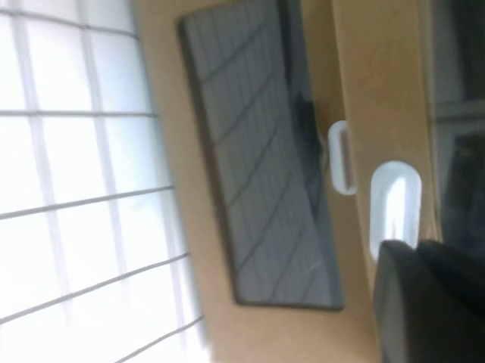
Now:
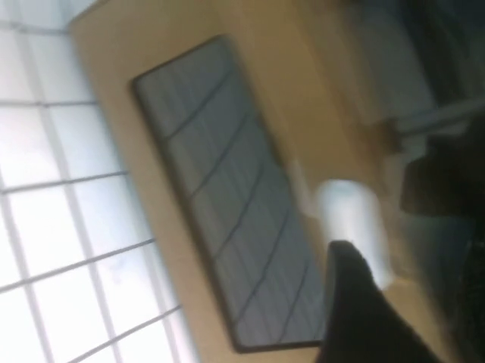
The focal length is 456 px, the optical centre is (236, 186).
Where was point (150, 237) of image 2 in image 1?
[168, 183]
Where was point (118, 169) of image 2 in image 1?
[148, 110]
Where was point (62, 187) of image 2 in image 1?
[93, 120]
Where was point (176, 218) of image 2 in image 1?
[200, 169]
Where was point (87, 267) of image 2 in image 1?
[108, 203]
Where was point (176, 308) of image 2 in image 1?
[184, 255]
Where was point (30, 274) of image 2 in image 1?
[55, 202]
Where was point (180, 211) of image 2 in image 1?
[206, 163]
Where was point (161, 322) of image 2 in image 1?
[168, 266]
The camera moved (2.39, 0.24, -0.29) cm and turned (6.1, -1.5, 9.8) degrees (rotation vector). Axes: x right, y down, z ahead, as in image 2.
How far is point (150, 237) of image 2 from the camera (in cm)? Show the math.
Same point in image 1: (168, 183)
Lens distortion: small
Corrected for the turn = (168, 183) rotated by (-6.1, 1.5, -9.8) degrees = (184, 242)
Parallax in x = 184 - 150 = 34 px
Pixels from centre = 184 - 236 = -52 px
Depth = (focal length * move right - pixels from centre * move ahead) / parallax = (456 * 2.39 - (-52) * (-0.29)) / 34 = (1089.84 - 15.08) / 34 = 1074.76 / 34 = 31.6 cm
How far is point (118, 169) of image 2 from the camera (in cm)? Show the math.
Same point in image 1: (148, 110)
Lens distortion: small
Corrected for the turn = (148, 110) rotated by (-6.1, 1.5, -9.8) degrees = (154, 174)
Parallax in x = 154 - 118 = 36 px
Pixels from centre = 154 - 236 = -82 px
Depth = (focal length * move right - pixels from centre * move ahead) / parallax = (456 * 2.39 - (-82) * (-0.29)) / 36 = (1089.84 - 23.78) / 36 = 1066.06 / 36 = 29.6 cm
